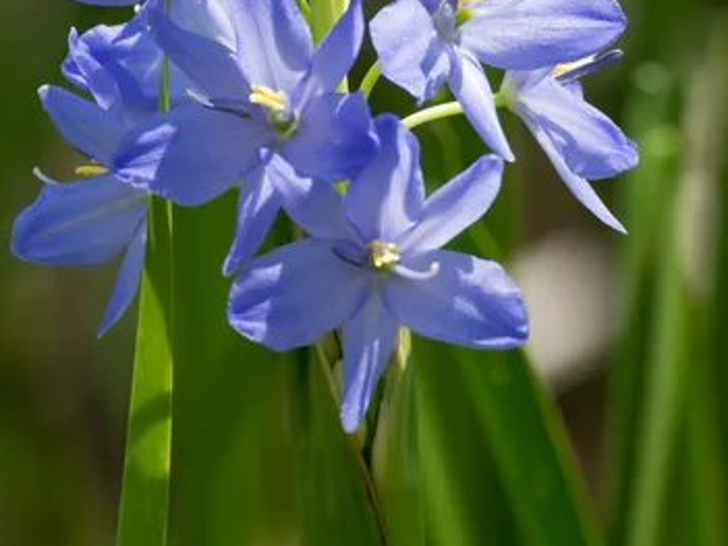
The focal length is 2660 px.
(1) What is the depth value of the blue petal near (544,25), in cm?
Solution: 27.0 cm
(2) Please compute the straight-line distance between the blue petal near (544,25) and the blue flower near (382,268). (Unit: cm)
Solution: 3.0 cm
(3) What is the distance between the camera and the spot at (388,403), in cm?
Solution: 27.2 cm
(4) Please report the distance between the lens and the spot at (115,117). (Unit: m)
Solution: 0.278 m
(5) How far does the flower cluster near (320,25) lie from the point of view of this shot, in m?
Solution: 0.275 m
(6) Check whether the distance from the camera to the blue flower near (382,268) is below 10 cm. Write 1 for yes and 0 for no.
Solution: 0
